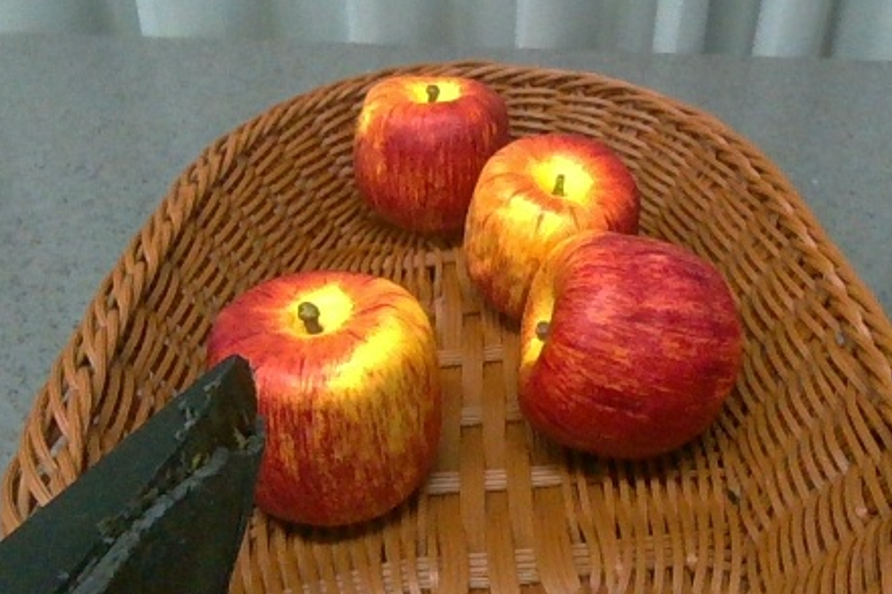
Input: alignment move for the apple basket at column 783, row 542 in cm? A rough figure will do. Answer in a sentence.
Output: Translate 7 centimeters to the right and 13 centimeters down.
Input: how far do the fingers have to go forward to get to the apple basket
Answer in cm. A rough figure will do. Tell me briefly.
Output: Approx. 7 centimeters.
